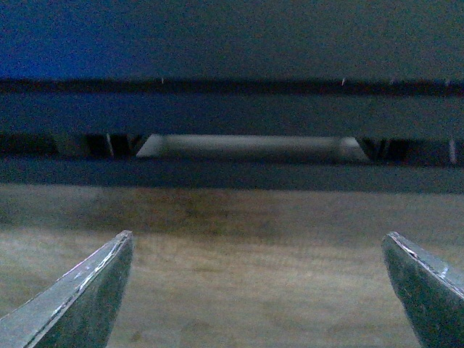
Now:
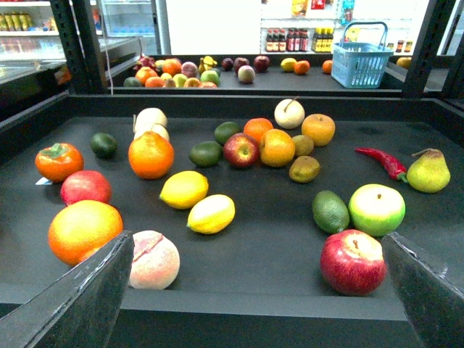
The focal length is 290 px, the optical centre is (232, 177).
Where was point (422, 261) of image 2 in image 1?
on the gripper
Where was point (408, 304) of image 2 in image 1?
on the gripper
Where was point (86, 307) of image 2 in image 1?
on the gripper
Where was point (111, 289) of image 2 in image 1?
on the gripper
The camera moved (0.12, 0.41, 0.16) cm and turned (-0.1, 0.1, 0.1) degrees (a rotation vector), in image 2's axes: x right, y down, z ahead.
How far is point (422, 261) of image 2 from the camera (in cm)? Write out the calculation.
Match in image 1: it moves with the camera, so can't triangulate
Depth: about 8.1 cm
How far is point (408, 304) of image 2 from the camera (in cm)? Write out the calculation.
Match in image 1: it moves with the camera, so can't triangulate
Depth: about 8.7 cm
